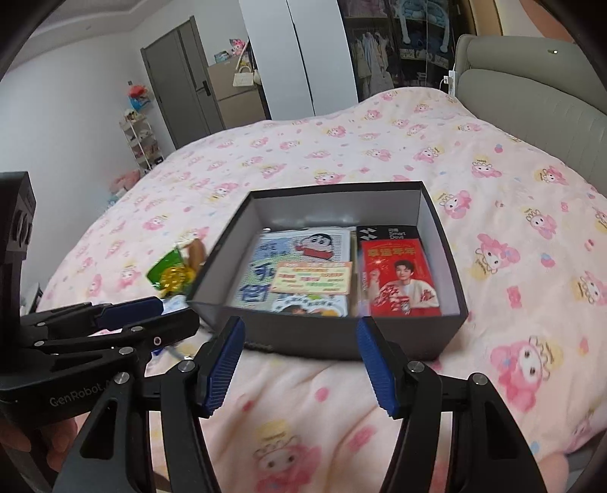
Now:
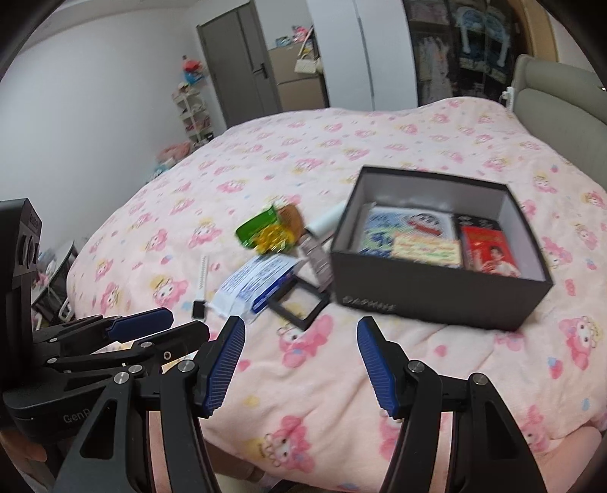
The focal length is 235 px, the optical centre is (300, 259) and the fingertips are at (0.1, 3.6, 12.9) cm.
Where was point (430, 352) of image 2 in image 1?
[311, 396]
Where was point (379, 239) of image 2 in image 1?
[262, 272]
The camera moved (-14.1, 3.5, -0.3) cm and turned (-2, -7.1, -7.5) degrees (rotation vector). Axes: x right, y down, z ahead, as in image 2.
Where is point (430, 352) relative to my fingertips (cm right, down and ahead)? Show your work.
In image 1: (311, 396)
Lens distortion: too large to triangulate
Depth ≈ 24.2 cm
Right of the camera ≈ 16.2 cm
Down from the camera ≈ 11.5 cm
Offset = (right, down, depth) - fingertips = (16.2, 11.5, 24.2) - (0.1, 3.6, 12.9) = (16.1, 7.9, 11.3) cm
Would closing now pinch that exact spot? no
